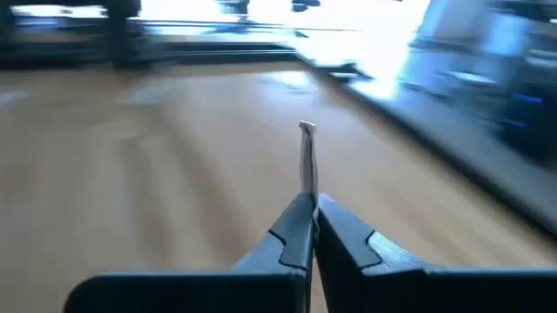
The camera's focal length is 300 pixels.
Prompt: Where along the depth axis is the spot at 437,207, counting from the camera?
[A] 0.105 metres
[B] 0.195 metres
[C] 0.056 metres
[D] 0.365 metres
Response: [D]

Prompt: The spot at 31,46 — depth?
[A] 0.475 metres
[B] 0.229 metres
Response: [A]

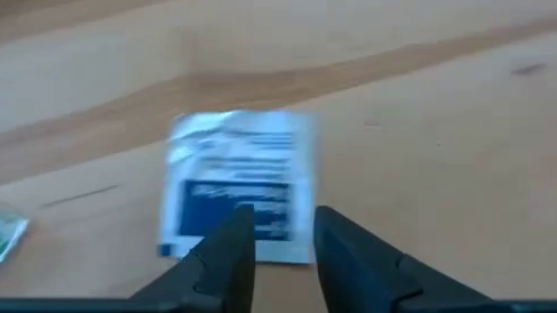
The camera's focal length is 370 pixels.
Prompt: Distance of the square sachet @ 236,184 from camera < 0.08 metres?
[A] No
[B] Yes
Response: [A]

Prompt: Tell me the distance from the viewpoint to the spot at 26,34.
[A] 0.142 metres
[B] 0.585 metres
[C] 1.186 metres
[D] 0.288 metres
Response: [A]

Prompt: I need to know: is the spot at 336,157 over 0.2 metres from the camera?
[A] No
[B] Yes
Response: [A]

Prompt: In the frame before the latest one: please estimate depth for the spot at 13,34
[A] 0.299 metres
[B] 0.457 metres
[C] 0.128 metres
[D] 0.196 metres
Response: [B]

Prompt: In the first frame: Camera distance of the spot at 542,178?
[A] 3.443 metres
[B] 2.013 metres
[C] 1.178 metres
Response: [B]

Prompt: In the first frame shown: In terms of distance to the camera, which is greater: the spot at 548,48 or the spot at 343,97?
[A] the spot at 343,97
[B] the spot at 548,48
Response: [B]

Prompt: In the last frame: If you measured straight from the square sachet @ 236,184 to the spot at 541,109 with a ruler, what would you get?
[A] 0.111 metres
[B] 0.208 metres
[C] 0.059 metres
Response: [A]

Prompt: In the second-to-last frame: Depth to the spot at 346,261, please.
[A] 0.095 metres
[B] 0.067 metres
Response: [B]

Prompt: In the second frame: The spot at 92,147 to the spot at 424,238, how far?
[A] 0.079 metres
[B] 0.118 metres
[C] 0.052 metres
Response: [B]

